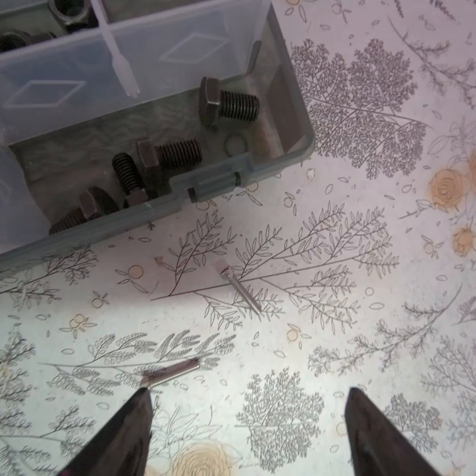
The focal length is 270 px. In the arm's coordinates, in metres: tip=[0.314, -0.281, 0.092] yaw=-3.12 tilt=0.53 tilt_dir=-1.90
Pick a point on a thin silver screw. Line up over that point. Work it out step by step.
Thin silver screw: at (248, 298)
Going straight down, the gripper lands at: (228, 335)
Gap right in the image: about 0.012 m
Gap up in the image: about 0.022 m
Image right, in the arm's axes = (cos(yaw), sin(yaw)) = (cos(-3.12), sin(-3.12)) = (-1.000, -0.022)
Image up, in the arm's axes = (-sin(yaw), cos(yaw)) = (0.022, -1.000)
Move = gap right * image right + gap up * image up = 0.012 * (-1.000, -0.022) + 0.022 * (0.022, -1.000) = (-0.012, -0.022) m
Goal = tip + move = (0.314, -0.281) + (-0.012, -0.022) = (0.302, -0.303) m
Distance to move = sqrt((-0.012)^2 + (-0.022)^2) = 0.025 m
Lined up already (within 0.02 m)? 0.025 >= 0.02, so no
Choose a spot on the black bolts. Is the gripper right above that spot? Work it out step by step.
Black bolts: at (229, 106)
Going straight down, the gripper lands at: (228, 335)
Gap right in the image: about 0.000 m
Gap up in the image: about 0.128 m
Image right, in the arm's axes = (cos(yaw), sin(yaw)) = (cos(-3.12), sin(-3.12)) = (-1.000, -0.022)
Image up, in the arm's axes = (-sin(yaw), cos(yaw)) = (0.022, -1.000)
Move = gap right * image right + gap up * image up = 0.000 * (-1.000, -0.022) + 0.128 * (0.022, -1.000) = (0.003, -0.128) m
Goal = tip + move = (0.314, -0.281) + (0.003, -0.128) = (0.317, -0.409) m
Distance to move = sqrt(0.003^2 + (-0.128)^2) = 0.128 m
Lined up (within 0.02 m)? 0.128 >= 0.02, so no
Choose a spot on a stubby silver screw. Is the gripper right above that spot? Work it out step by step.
Stubby silver screw: at (170, 371)
Going straight down, the gripper lands at: (228, 335)
Gap right in the image: about -0.035 m
Gap up in the image: about -0.019 m
Image right, in the arm's axes = (cos(yaw), sin(yaw)) = (cos(-3.12), sin(-3.12)) = (-1.000, -0.022)
Image up, in the arm's axes = (-sin(yaw), cos(yaw)) = (0.022, -1.000)
Move = gap right * image right + gap up * image up = -0.035 * (-1.000, -0.022) + (-0.019) * (0.022, -1.000) = (0.035, 0.020) m
Goal = tip + move = (0.314, -0.281) + (0.035, 0.020) = (0.349, -0.261) m
Distance to move = sqrt(0.035^2 + 0.020^2) = 0.040 m
Lined up (within 0.02 m)? 0.040 >= 0.02, so no
